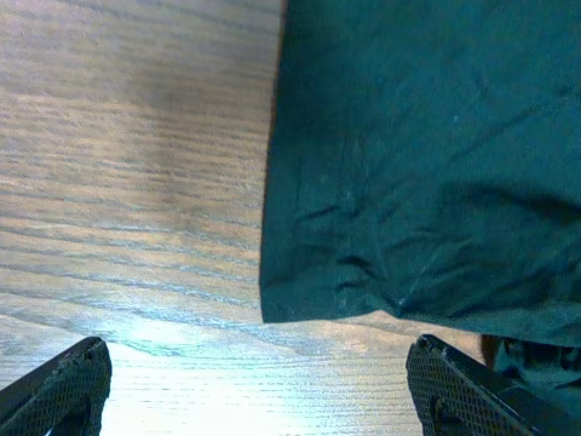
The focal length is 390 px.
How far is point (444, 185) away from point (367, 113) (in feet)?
0.223

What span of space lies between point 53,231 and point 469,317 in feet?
0.828

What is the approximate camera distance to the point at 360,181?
0.807ft

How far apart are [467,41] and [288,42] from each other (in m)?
0.118

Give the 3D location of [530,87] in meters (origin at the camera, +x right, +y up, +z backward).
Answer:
(0.160, 0.087, -0.274)

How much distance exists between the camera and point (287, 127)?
0.783 feet

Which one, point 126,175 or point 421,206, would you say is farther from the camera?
point 421,206

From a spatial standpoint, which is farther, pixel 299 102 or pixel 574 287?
pixel 574 287

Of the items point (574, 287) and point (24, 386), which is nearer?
point (24, 386)

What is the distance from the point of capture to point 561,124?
278 millimetres

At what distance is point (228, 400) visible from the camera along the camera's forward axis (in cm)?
22.3

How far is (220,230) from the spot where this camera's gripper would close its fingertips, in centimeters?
13.8

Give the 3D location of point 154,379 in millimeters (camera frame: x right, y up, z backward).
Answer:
(-76, -90, -214)

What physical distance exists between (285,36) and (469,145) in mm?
136

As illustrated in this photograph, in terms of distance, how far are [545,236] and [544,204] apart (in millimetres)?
22

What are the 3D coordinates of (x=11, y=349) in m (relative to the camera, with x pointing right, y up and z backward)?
(-0.148, -0.070, -0.196)

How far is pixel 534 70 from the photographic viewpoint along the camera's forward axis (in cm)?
27.5

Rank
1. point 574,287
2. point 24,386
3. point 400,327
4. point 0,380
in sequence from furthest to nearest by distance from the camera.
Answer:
point 574,287 > point 400,327 > point 0,380 > point 24,386

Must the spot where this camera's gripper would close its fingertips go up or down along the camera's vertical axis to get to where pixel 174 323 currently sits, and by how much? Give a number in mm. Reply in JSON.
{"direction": "down", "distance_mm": 26}

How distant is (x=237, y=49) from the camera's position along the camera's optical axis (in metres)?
0.234

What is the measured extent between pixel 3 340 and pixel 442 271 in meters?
0.256

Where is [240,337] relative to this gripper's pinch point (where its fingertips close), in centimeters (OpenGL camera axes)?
(-2.1, -3.5, -13.2)

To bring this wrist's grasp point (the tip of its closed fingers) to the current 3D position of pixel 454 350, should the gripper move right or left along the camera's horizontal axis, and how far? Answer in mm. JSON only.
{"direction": "right", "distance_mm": 43}

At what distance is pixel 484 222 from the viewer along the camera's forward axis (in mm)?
262

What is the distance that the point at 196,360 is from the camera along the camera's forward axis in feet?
0.722

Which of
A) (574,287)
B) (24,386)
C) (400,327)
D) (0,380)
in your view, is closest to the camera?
(24,386)

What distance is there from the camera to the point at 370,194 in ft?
0.810
